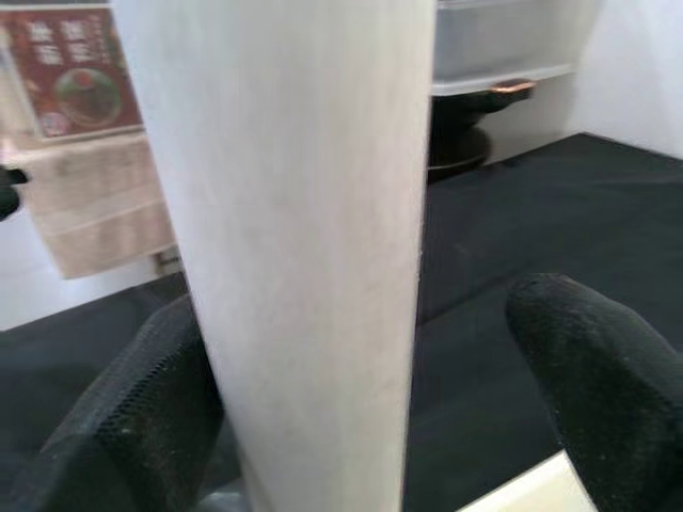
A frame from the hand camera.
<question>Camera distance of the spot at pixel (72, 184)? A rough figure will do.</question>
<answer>Around 24 in.</answer>
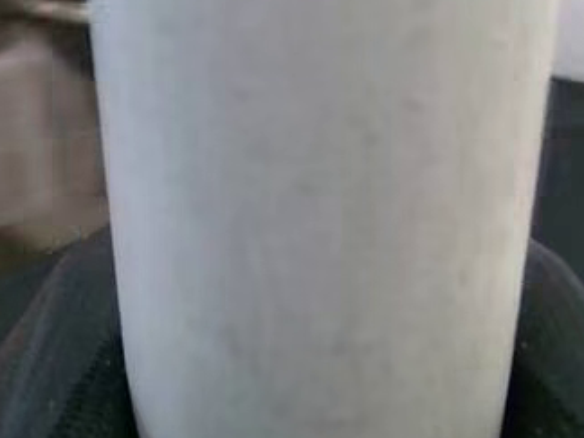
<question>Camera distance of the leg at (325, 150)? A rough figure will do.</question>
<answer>Around 2 in.</answer>
